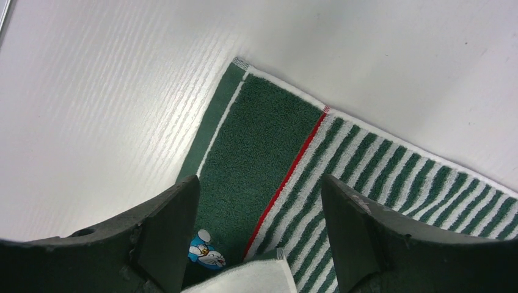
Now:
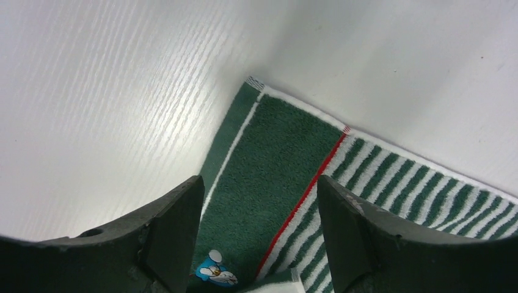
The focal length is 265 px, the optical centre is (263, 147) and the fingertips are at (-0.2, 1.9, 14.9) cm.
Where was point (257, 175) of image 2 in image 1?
[243, 152]
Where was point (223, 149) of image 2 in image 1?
[211, 126]
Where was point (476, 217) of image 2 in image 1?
[455, 199]
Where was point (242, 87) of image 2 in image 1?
[229, 67]
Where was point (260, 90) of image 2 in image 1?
[245, 70]
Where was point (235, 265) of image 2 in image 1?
[223, 245]
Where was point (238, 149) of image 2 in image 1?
[225, 125]
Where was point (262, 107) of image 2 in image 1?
[247, 86]
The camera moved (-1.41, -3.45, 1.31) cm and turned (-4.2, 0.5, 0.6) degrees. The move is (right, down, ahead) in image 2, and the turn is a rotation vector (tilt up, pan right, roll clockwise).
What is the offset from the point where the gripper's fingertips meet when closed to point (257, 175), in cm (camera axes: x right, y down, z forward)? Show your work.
In image 1: (243, 152)
Lens distortion: small
With the camera's turn undone = (243, 152) rotated by (4.2, -0.5, -0.6) degrees = (241, 133)
Parallax in y = 133 - 175 = -42 px
Pixels from centre = 133 - 147 = -14 px
Depth = (focal length * move down - pixels from centre * move ahead) / parallax = (265 * (-3.45) - (-14) * 1.31) / (-42) = (-914.25 - (-18.34)) / (-42) = -895.91 / (-42) = 21.3 cm
Right of the camera = (x - centre x) * depth / focal length = (257 - 263) * 21.3 / 265 = -0.5 cm
Down from the camera = (y - centre y) * depth / focal length = (175 - 147) * 21.3 / 265 = 2.3 cm
Offset = (right, down, depth) - fingertips = (-0.5, 2.3, 21.3) - (-0.2, 1.9, 14.9) = (-0.3, 0.4, 6.4) cm
Is that point where the fingertips would close? no
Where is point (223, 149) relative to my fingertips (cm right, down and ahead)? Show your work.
In image 1: (211, 126)
Lens distortion: small
With the camera's turn undone = (211, 126) rotated by (4.2, -0.5, -0.6) degrees = (208, 107)
Parallax in y = 107 - 149 = -42 px
Pixels from centre = 107 - 147 = -40 px
Depth = (focal length * move down - pixels from centre * move ahead) / parallax = (265 * (-3.45) - (-40) * 1.31) / (-42) = (-914.25 - (-52.4)) / (-42) = -861.85 / (-42) = 20.5 cm
Right of the camera = (x - centre x) * depth / focal length = (223 - 263) * 20.5 / 265 = -3.1 cm
Down from the camera = (y - centre y) * depth / focal length = (149 - 147) * 20.5 / 265 = 0.2 cm
Offset = (right, down, depth) - fingertips = (-3.1, 0.2, 20.5) - (-0.2, 1.9, 14.9) = (-2.9, -1.7, 5.6) cm
Is that point where the fingertips would close? no
